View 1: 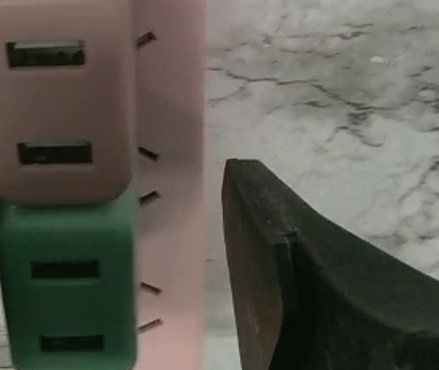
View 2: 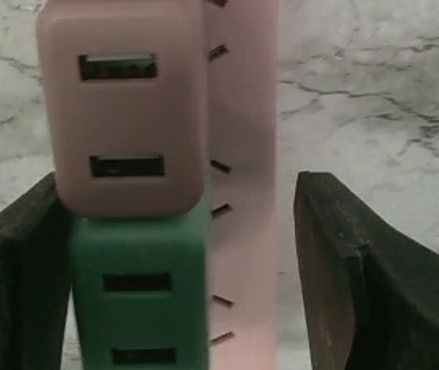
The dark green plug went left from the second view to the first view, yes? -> Yes.
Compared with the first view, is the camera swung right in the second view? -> No.
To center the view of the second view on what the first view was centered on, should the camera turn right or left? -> Right.
